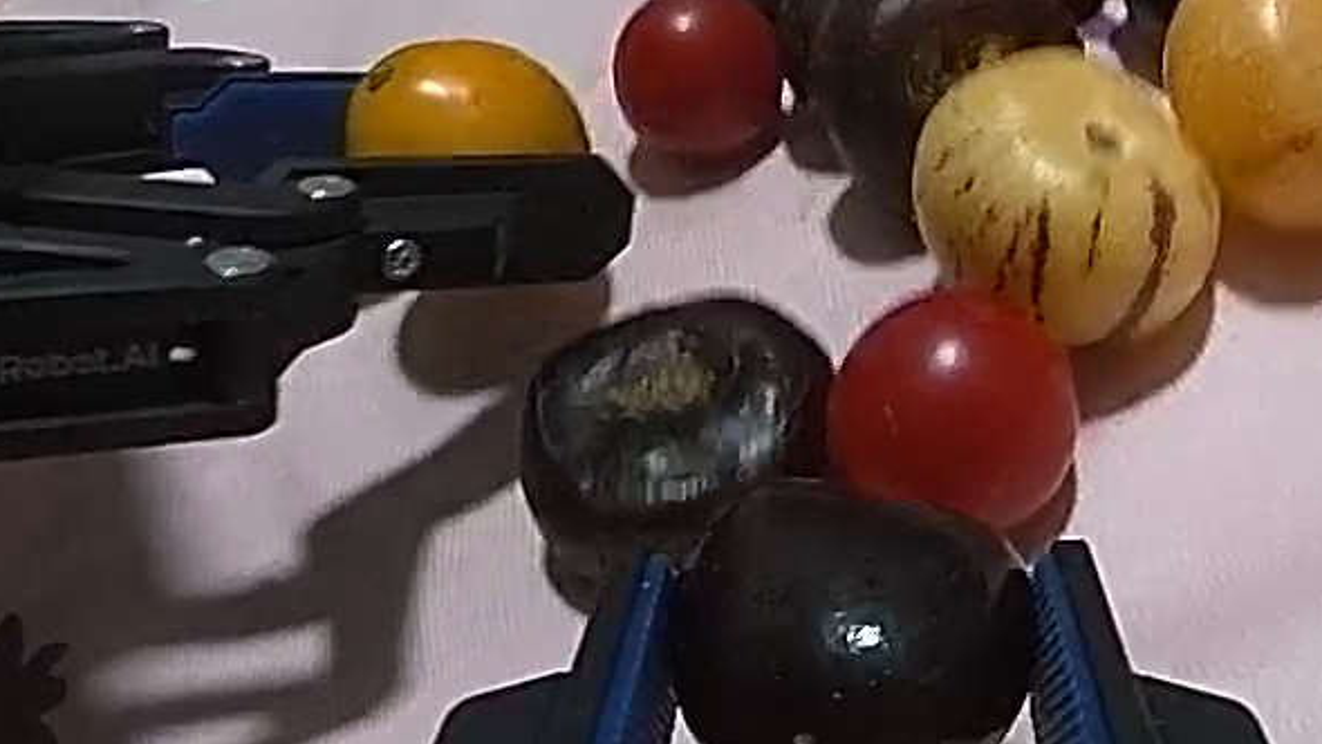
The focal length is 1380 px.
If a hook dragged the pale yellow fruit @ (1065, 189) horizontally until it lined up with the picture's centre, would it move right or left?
Left.
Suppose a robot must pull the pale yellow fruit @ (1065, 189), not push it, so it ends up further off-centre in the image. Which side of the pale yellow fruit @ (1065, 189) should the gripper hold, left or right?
Right.
